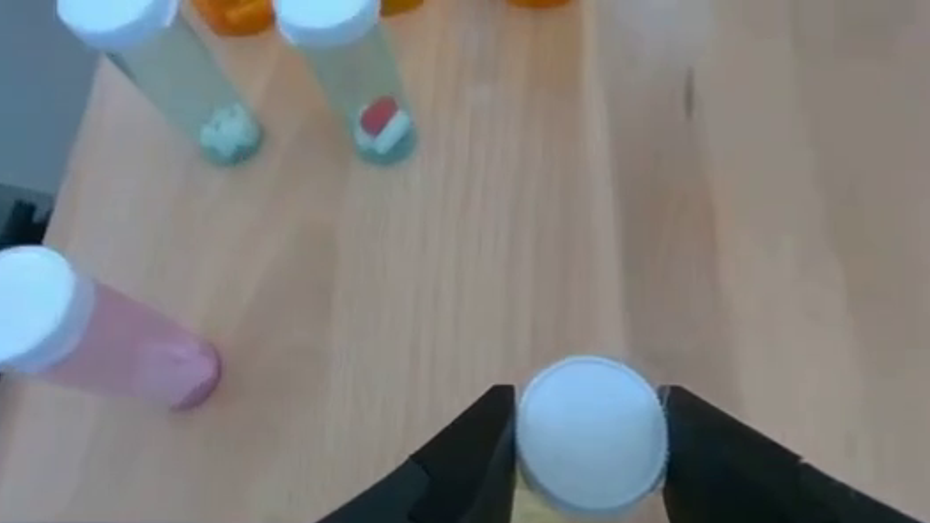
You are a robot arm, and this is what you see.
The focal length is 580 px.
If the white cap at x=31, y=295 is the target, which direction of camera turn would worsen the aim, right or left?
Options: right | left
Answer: right
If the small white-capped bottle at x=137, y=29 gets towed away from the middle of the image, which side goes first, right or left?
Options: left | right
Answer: left
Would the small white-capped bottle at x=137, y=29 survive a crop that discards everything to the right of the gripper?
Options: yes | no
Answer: yes
